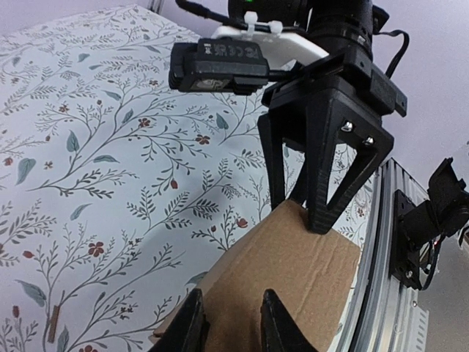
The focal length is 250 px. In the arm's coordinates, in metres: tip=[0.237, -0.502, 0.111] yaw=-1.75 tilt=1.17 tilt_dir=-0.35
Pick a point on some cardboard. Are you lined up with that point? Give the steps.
Cardboard: pixel (310, 268)
Spot straight below the gripper: (226, 304)
Offset right in the image ≈ 0.046 m
Offset up in the image ≈ 0.021 m
Image right, in the arm's axes = (cos(yaw), sin(yaw)) = (cos(-1.75), sin(-1.75)) = (-0.178, -0.984)
Image up, in the arm's axes = (-sin(yaw), cos(yaw)) = (0.984, -0.178)
Move = offset right × image right + offset up × image up = 0.046 × (-0.178, -0.984) + 0.021 × (0.984, -0.178) = (0.012, -0.049) m
Target = tip + move = (0.237, -0.502) + (0.012, -0.049) = (0.249, -0.551) m
Distance to move = √(0.012² + (-0.049)²) = 0.050 m
Lined up (within 0.02 m)? 0.050 ≥ 0.02, so no
